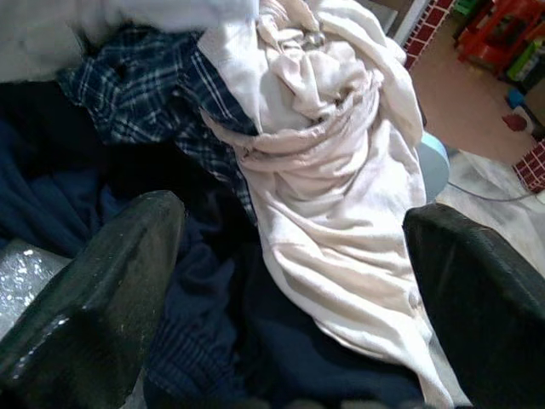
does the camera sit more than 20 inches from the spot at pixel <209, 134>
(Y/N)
N
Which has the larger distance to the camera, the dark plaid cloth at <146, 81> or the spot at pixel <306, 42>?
The spot at pixel <306, 42> is the more distant one.
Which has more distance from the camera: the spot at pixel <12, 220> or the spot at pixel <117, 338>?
The spot at pixel <12, 220>.
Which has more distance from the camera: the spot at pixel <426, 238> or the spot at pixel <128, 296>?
It's the spot at pixel <426, 238>.
